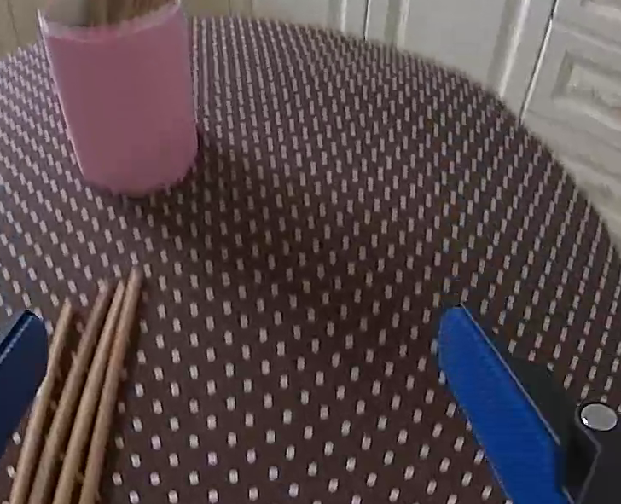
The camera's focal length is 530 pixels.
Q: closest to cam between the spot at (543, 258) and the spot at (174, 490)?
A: the spot at (174, 490)
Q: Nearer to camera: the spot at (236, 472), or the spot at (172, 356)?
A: the spot at (236, 472)
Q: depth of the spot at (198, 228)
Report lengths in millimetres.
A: approximately 295 mm
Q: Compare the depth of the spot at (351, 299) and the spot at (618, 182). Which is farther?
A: the spot at (618, 182)
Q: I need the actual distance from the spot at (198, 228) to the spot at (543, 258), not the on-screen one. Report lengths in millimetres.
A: approximately 204 mm
